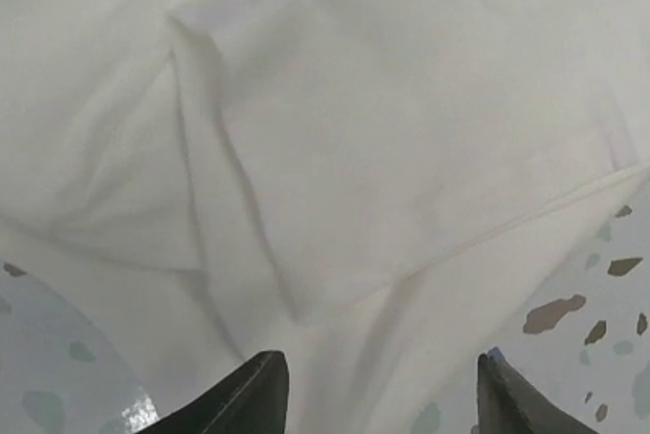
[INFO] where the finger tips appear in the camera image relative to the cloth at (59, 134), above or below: below
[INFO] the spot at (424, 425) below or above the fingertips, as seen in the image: below
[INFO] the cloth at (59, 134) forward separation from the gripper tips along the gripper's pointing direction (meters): 0.066
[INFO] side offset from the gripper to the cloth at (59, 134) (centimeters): left: 9.3
